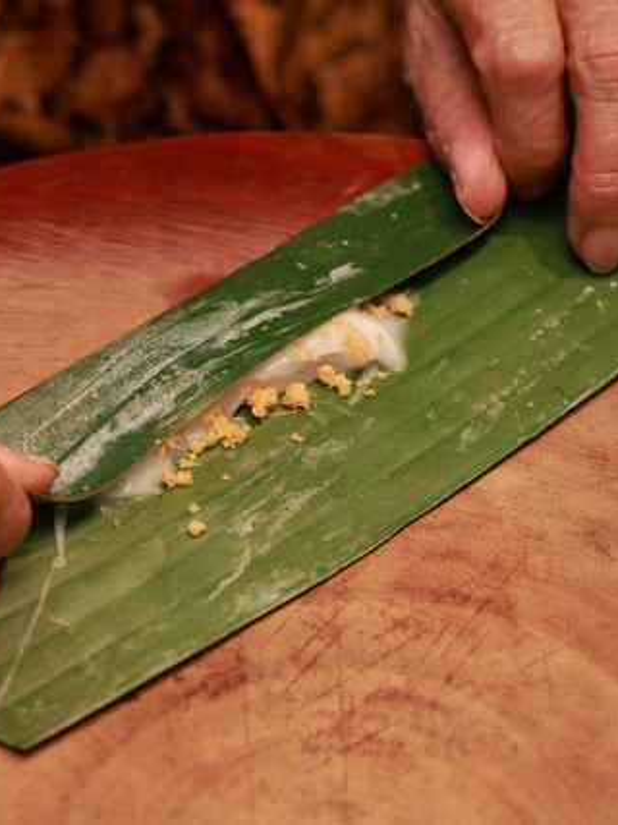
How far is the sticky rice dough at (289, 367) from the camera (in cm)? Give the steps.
Opposite edges: (106, 489), (404, 339)
Real size ≈ 8.3 cm
Size in the image = √((404 - 106)² + (489 - 339)²) = 334 px
Focal length ≈ 2330 px
Distance = focal length · real size / size in the image = 2330 · 8.3 / 334 = 57.9 cm
